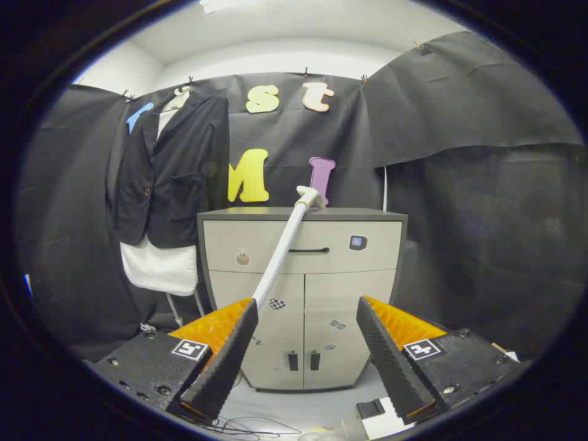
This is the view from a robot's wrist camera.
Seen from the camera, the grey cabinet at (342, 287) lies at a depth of 48.5 cm.
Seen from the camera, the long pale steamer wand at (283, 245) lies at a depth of 38.1 cm.
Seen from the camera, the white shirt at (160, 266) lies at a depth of 50.8 cm.
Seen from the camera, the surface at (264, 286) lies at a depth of 33.8 cm.
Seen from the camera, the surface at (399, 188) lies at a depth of 92.9 cm.
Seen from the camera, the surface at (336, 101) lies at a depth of 101.0 cm.
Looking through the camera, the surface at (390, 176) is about 99.3 cm away.
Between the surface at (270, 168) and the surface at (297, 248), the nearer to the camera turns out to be the surface at (297, 248).
